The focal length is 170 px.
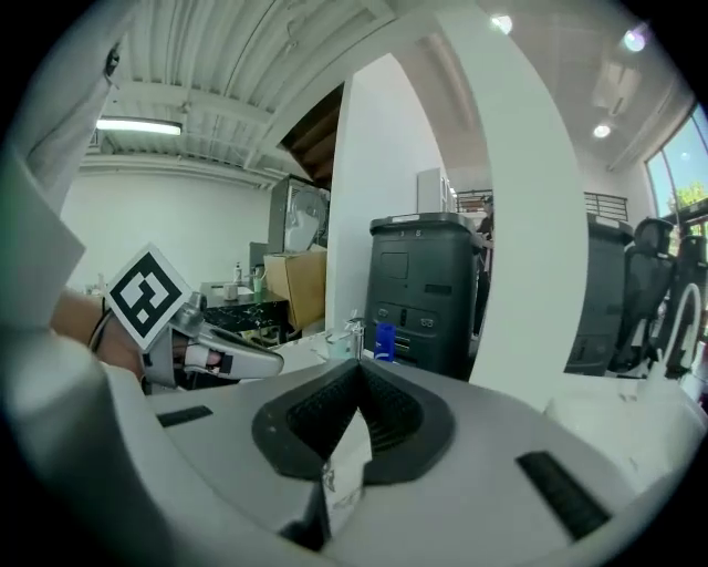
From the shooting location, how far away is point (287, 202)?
1.56 metres

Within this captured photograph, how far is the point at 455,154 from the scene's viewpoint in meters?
3.82

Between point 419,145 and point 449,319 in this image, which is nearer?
point 449,319

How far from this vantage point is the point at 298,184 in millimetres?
1622

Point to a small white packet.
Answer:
[345,477]

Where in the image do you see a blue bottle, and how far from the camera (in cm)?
[384, 342], 39.2 cm

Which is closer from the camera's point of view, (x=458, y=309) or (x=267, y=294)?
(x=458, y=309)

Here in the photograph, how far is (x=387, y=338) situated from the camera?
388mm

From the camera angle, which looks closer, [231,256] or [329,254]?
[329,254]

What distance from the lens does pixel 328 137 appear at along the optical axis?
1.70 m

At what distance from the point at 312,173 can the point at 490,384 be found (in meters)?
2.97

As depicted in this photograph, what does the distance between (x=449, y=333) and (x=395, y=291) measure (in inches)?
12.46

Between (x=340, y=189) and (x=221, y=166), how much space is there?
289.3 cm

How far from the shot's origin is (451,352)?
660mm

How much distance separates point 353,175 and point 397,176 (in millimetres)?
632

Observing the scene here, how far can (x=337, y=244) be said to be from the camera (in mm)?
963

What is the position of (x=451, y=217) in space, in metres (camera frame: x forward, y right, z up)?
(0.598, 0.376, 0.244)

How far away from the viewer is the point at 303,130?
5.503 feet

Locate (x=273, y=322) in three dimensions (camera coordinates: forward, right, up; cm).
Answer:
(91.9, -50.6, -26.7)
